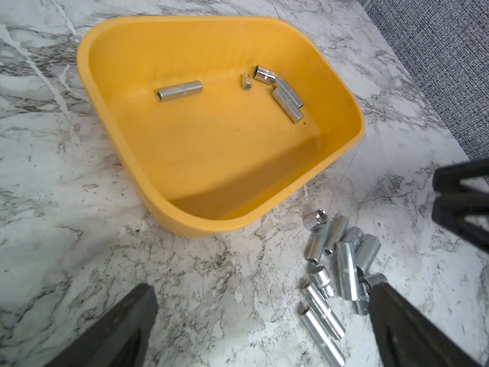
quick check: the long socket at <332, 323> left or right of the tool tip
Right.
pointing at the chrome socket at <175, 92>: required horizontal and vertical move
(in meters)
Left: 0.077 m / up: 0.041 m.
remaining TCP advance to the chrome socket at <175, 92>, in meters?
~0.159 m.
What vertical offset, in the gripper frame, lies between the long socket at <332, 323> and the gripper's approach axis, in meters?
Down: 0.109 m.
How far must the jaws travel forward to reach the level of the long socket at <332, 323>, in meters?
~0.052 m.
